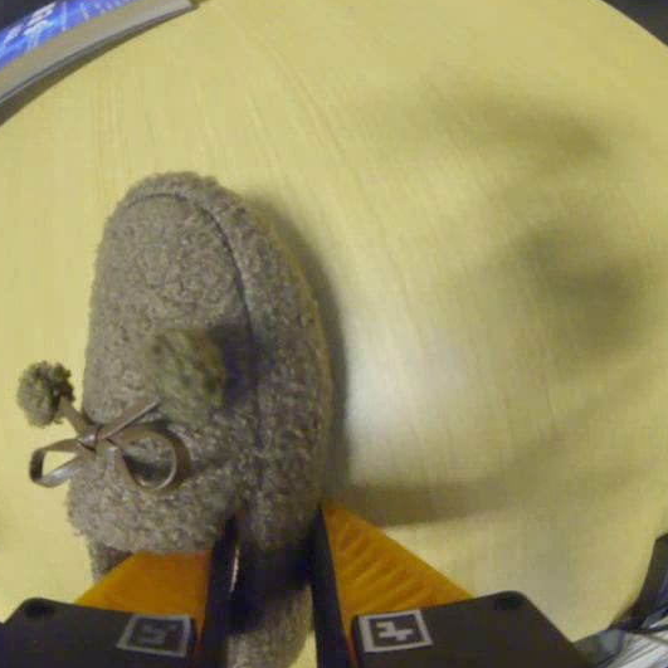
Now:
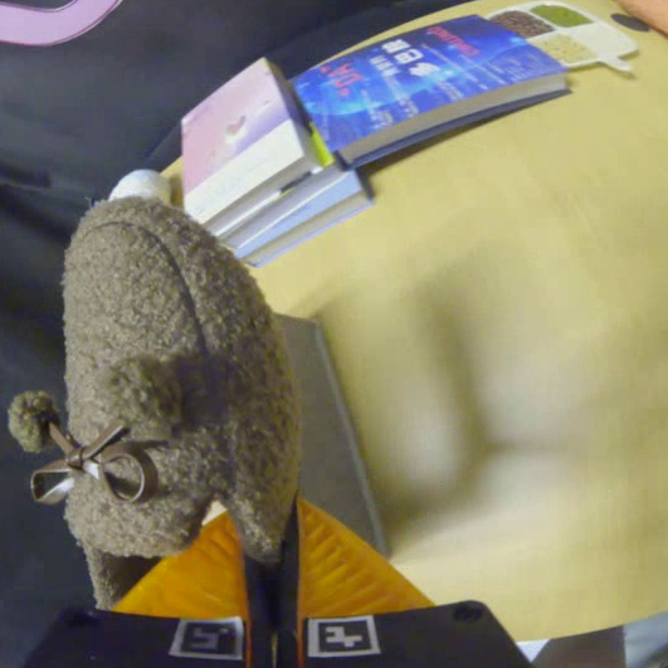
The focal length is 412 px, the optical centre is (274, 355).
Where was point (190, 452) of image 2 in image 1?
moved
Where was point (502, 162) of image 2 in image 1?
[64, 103]
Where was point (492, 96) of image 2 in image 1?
[73, 37]
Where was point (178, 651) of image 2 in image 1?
on the gripper
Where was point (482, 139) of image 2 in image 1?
[62, 83]
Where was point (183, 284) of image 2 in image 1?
moved
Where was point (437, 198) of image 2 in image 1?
[0, 156]
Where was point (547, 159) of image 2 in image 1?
[108, 86]
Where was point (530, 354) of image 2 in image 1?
[25, 319]
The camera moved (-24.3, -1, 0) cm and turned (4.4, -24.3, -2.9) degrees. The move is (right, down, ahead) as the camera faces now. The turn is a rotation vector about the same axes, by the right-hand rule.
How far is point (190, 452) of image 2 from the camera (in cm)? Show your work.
Same point in image 1: it moved, so can't triangulate
Estimated depth ≈ 10.4 cm
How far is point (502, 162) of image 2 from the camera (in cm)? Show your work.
Same point in image 1: (64, 103)
Lens distortion: too large to triangulate
Estimated depth ≈ 28.9 cm
